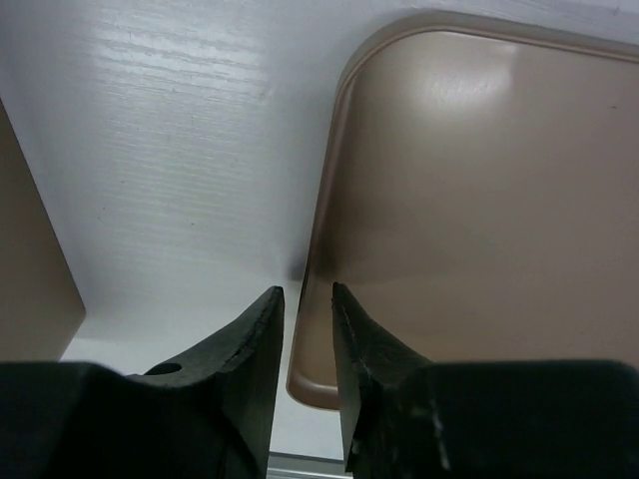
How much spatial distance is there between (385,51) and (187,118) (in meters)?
0.06

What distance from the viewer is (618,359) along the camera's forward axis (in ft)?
0.60

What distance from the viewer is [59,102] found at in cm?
11.3

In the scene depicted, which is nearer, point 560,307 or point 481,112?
point 481,112

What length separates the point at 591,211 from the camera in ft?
0.42

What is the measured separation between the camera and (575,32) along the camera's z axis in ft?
0.31

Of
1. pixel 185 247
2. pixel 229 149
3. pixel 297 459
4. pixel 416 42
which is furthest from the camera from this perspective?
pixel 297 459

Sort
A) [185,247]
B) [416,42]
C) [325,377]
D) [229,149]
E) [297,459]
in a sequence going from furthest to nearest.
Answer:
1. [297,459]
2. [325,377]
3. [185,247]
4. [229,149]
5. [416,42]

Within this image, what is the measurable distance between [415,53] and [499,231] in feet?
0.23

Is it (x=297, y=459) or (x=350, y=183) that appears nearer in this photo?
(x=350, y=183)

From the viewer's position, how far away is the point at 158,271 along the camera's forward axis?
16.2 centimetres

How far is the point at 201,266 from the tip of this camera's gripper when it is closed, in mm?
45

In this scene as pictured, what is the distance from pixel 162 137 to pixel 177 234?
40 mm

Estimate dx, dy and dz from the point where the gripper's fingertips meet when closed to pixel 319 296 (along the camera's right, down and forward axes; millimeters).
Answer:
(5, 3, 15)

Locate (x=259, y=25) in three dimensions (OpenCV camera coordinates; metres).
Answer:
(-0.015, -0.054, 0.097)

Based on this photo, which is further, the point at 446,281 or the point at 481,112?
the point at 446,281

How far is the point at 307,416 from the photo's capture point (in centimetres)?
24.6

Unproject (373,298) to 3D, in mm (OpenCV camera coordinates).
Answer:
(22, 23, 163)

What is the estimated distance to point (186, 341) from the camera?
0.647 feet

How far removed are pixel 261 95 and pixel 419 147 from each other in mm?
48

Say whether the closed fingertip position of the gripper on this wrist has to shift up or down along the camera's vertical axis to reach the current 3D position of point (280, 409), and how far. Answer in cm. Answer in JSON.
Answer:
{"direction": "down", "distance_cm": 8.3}

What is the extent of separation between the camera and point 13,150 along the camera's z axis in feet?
0.40

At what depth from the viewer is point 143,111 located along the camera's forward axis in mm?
114

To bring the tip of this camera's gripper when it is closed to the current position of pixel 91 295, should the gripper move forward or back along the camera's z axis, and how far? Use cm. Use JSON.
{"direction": "forward", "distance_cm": 2.7}

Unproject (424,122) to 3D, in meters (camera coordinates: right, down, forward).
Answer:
(0.029, -0.034, 0.110)

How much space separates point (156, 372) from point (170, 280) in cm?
10.0

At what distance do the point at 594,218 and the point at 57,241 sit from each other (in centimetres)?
19.5
